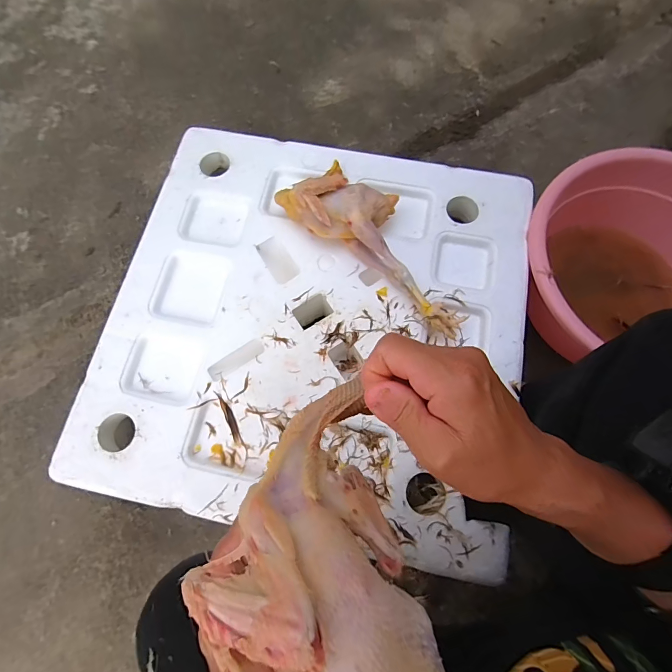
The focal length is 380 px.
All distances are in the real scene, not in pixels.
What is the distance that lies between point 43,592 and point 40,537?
8.2cm

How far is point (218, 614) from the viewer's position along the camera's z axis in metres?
0.17

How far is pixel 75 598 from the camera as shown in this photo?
1.952 feet

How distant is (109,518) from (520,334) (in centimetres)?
73.1

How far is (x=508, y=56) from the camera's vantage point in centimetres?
94.9

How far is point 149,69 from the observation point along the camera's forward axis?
0.92 m

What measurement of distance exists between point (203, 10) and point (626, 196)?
43.89 inches

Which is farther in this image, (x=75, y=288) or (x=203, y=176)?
(x=75, y=288)

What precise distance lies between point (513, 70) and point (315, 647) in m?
1.20

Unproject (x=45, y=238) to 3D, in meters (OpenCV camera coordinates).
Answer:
(-0.605, -0.203, 0.782)

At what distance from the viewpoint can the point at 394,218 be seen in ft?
2.09

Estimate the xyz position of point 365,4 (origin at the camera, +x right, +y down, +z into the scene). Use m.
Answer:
(0.079, -0.884, 0.999)

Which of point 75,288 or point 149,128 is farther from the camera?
point 149,128

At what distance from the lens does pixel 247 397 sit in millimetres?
539

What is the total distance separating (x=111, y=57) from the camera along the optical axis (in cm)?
93.4

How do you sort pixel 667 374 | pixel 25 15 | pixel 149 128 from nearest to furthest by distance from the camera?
1. pixel 667 374
2. pixel 149 128
3. pixel 25 15

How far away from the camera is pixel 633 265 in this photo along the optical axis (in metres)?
0.75

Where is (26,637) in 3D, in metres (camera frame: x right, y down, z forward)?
(-0.481, 0.469, 0.584)

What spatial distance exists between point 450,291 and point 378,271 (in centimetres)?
11.6

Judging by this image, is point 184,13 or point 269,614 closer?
point 269,614

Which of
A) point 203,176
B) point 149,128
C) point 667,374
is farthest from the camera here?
point 149,128

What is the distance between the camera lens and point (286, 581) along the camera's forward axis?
0.560 ft

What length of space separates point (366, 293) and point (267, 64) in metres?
0.72
